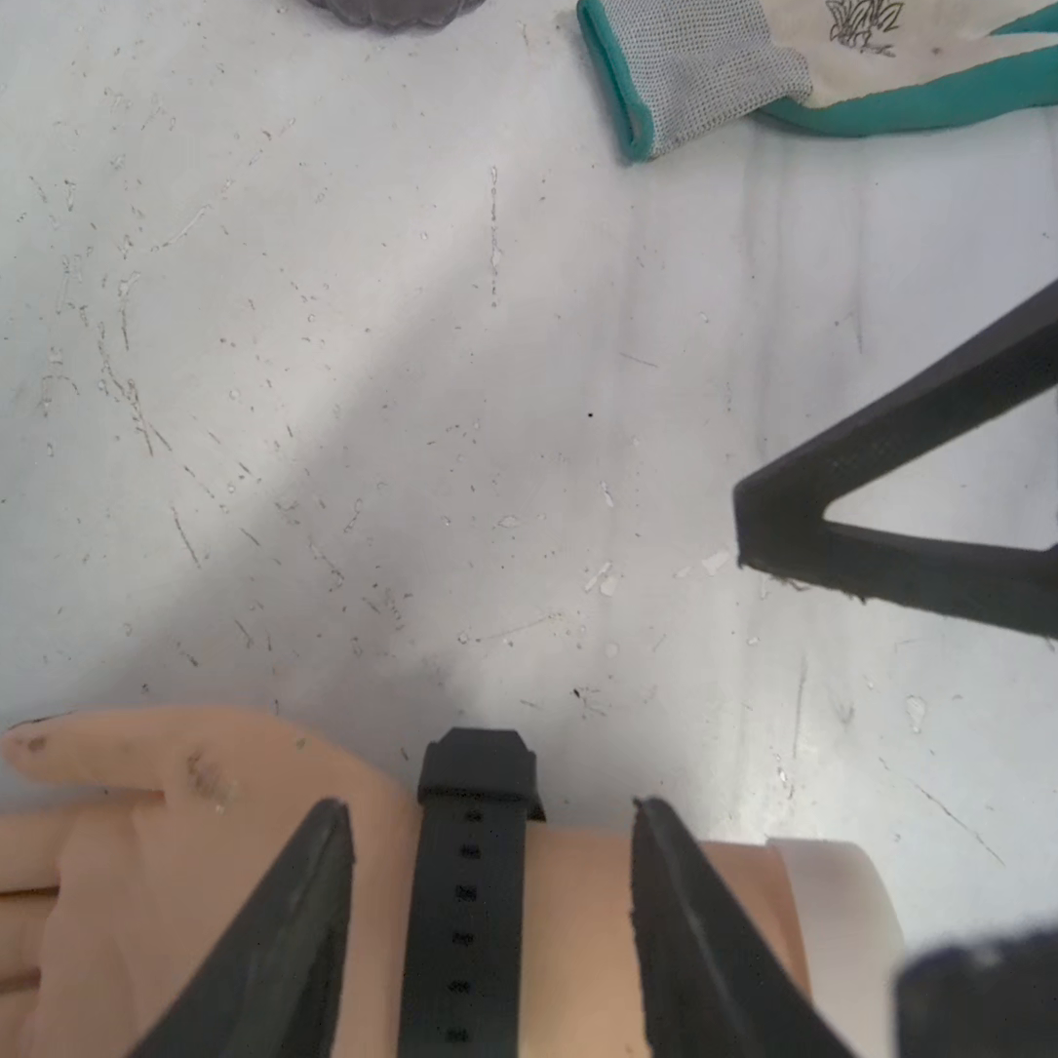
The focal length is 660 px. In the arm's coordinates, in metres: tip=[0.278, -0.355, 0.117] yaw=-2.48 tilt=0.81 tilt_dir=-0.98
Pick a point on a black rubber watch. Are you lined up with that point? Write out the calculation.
Black rubber watch: at (472, 929)
Where the gripper would land, going straight down: (477, 773)
Gap right in the image ≈ -0.002 m
Gap up in the image ≈ -0.022 m
Image right, in the arm's axes = (cos(yaw), sin(yaw)) = (cos(-2.48), sin(-2.48)) = (-0.789, -0.614)
Image up, in the arm's axes = (-sin(yaw), cos(yaw)) = (0.614, -0.789)
Move = gap right * image right + gap up * image up = -0.002 * (-0.789, -0.614) + (-0.022) * (0.614, -0.789) = (-0.012, 0.019) m
New position = tip + move = (0.278, -0.355) + (-0.012, 0.019) = (0.266, -0.336) m
Distance to move = sqrt((-0.012)^2 + 0.019^2) = 0.022 m
Lined up (within 0.02 m)? 0.022 >= 0.02, so no
